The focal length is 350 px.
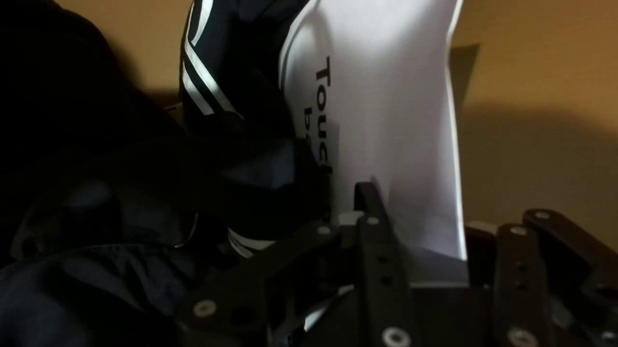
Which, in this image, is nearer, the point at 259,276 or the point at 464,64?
the point at 259,276

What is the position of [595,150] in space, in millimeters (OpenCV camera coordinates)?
(240, -20, 299)

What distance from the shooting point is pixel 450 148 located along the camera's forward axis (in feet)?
0.346

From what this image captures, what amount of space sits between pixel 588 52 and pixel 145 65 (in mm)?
408

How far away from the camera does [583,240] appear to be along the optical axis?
0.110 metres

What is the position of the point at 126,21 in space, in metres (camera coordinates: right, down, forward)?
(-0.194, -0.161, 0.372)

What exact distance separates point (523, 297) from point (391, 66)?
87 mm

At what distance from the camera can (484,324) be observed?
7.7 centimetres

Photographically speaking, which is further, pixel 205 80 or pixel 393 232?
pixel 205 80

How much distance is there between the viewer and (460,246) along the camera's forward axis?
0.104m

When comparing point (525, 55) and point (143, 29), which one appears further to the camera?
point (143, 29)

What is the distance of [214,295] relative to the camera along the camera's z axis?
0.090 m

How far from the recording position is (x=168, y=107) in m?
0.367

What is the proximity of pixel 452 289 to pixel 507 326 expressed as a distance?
19 mm

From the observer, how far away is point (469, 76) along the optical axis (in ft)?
0.961

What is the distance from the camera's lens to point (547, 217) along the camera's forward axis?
0.122 meters

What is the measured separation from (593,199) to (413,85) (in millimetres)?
286

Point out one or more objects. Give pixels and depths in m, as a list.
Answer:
- printed sheet (405,120): 0.125 m
